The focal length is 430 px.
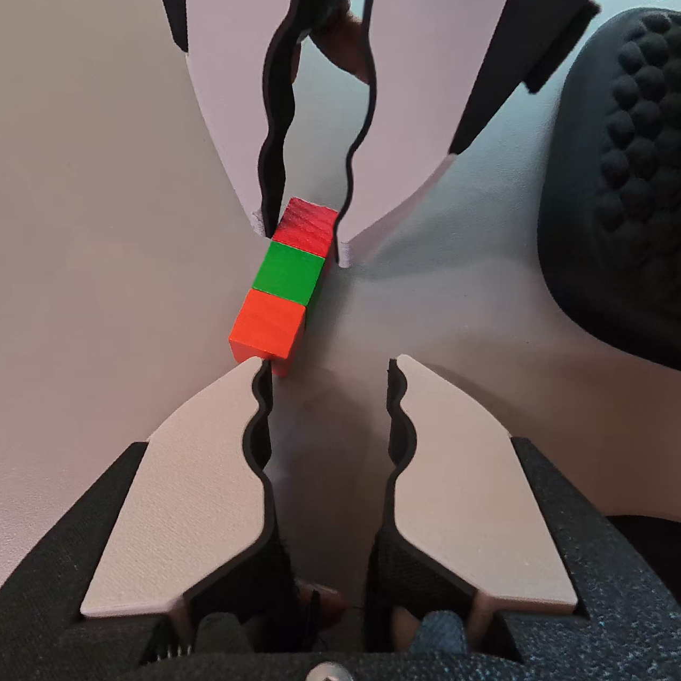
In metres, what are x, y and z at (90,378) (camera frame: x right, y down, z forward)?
(-0.089, 0.015, 0.149)

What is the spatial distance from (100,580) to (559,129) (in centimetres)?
23.7

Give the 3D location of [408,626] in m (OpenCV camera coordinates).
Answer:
(0.021, 0.091, 0.126)

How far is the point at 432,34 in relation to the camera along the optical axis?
3.92 inches

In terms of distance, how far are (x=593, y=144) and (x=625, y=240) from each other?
4.7cm

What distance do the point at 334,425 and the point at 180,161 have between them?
129 mm

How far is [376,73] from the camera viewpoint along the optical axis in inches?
4.24

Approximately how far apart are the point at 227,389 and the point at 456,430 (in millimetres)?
57

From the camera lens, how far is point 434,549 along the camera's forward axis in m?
0.066

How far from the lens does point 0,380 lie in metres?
0.145

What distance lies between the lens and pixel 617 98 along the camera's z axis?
0.202 meters

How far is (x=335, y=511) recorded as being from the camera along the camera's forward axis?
0.140 metres

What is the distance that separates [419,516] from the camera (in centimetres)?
7.2

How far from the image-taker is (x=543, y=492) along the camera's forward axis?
0.077 m

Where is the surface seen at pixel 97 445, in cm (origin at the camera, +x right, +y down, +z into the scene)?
(-8.3, 3.7, 14.0)

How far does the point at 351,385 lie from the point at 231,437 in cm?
7.3

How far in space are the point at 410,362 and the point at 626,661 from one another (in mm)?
80

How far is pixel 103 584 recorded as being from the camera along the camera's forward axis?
60mm
